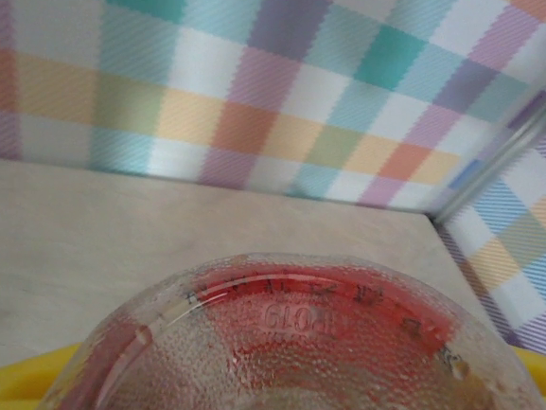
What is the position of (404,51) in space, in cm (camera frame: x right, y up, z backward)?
(19.9, 23.2, -55.9)

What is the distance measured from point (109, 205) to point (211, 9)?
304 millimetres

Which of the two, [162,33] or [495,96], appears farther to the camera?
[495,96]

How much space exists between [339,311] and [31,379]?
5.7 cm

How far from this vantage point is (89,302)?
0.438 meters

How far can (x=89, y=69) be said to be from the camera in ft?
1.548

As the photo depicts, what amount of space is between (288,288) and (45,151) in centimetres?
58.2

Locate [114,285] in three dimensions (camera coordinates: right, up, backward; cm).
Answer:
(-19.9, -10.1, -46.4)

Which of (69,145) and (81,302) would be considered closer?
(81,302)

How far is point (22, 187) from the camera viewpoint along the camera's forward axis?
507mm

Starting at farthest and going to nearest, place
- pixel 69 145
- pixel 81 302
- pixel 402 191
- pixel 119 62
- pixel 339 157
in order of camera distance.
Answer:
pixel 402 191
pixel 339 157
pixel 69 145
pixel 119 62
pixel 81 302

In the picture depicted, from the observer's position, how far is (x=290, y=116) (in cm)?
60.0

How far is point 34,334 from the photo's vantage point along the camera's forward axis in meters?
0.392

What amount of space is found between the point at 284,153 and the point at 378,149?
0.187 m

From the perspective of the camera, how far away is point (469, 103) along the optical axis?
2.205 ft

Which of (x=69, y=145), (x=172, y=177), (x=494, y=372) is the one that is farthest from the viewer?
(x=172, y=177)

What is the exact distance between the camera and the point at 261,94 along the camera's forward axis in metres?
0.557

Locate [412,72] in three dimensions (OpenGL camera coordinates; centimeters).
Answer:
(22.3, 21.2, -59.1)

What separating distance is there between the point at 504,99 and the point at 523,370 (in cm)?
76.6

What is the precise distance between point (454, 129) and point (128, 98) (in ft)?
1.923

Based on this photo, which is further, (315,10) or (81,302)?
(315,10)

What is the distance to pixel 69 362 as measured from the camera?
6.6cm

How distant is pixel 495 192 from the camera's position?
807 millimetres
